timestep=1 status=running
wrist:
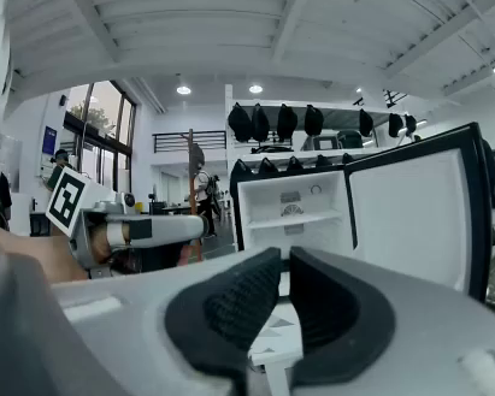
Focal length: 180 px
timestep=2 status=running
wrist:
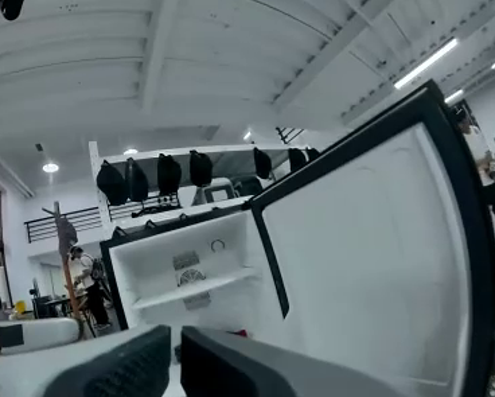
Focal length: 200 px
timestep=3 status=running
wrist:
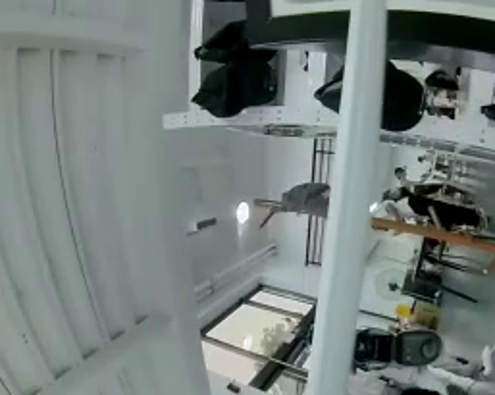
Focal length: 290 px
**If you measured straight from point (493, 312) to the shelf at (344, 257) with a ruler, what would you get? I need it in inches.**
104.4 in

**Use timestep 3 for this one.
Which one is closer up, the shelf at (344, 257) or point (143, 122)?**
The shelf at (344, 257)

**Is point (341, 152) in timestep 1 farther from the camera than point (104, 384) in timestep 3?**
No

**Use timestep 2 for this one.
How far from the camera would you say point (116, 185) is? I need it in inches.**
36.2 in

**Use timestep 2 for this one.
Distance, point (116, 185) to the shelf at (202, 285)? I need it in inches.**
30.5 in

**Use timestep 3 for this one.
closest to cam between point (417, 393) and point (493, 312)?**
Point (493, 312)

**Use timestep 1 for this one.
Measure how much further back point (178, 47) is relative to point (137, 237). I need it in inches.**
56.2 in

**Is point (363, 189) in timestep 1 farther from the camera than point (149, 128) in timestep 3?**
No

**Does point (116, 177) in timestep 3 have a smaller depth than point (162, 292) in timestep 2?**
No

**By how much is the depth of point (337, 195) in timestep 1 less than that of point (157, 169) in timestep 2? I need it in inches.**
18.7 in

